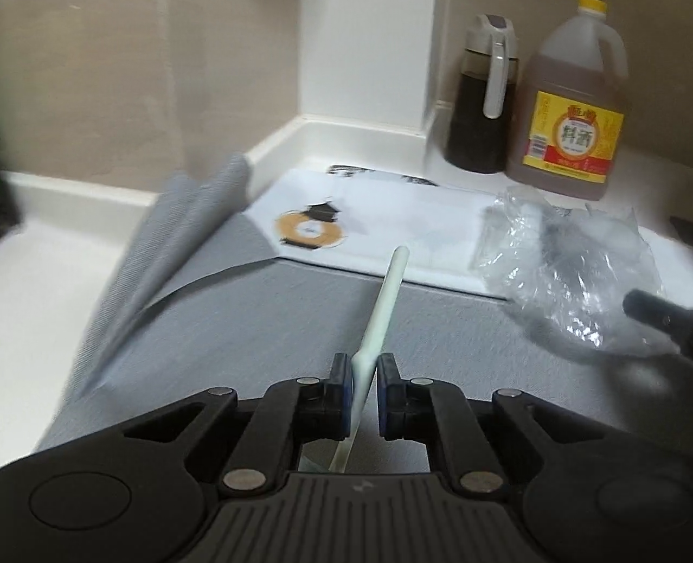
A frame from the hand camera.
distance camera the grey mat at (x=246, y=325)
[inches]
Don't guess: give "n/a" if it isn't shown.
=> Relative to the camera, the grey mat at (x=246, y=325) sits at a depth of 10.3 inches.
What's the distance from my viewpoint to the surface at (x=639, y=85)? [inches]
=> The z-distance from the camera to the surface at (x=639, y=85) is 16.1 inches.
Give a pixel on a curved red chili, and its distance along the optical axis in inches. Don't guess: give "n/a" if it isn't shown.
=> n/a
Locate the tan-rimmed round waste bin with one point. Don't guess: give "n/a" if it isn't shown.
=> n/a
